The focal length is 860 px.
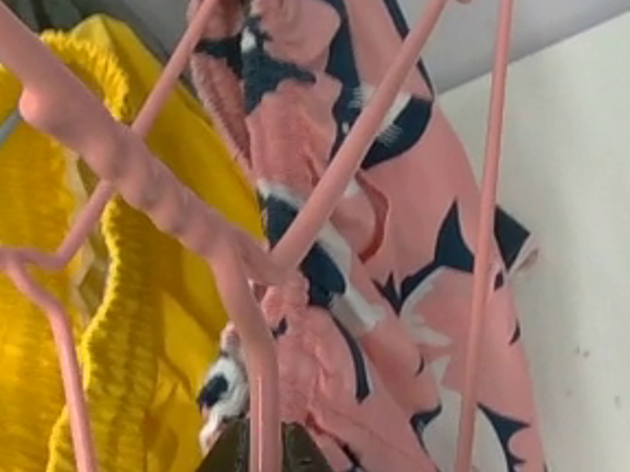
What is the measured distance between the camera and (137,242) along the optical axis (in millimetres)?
304

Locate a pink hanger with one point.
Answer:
(86,135)

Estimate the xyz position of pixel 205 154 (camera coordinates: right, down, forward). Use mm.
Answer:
(-47, -34, 368)

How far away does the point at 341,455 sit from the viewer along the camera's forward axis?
0.281 m

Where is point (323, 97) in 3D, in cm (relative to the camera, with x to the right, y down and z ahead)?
(0.4, -4.6, 29.8)

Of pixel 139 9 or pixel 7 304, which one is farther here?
pixel 139 9

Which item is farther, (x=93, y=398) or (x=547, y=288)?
(x=547, y=288)

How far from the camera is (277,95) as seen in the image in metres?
0.283

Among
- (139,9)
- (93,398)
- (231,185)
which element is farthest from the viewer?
(139,9)

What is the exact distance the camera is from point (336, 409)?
280mm

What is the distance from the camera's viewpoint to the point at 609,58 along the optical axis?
63.6 cm

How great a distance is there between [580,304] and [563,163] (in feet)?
0.361

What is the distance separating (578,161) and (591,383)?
0.542 feet

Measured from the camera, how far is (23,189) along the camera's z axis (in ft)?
1.020

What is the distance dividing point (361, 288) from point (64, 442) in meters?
0.118

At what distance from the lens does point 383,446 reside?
301 millimetres

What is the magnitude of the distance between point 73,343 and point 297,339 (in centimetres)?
8.0

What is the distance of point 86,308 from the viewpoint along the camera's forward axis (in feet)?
1.081
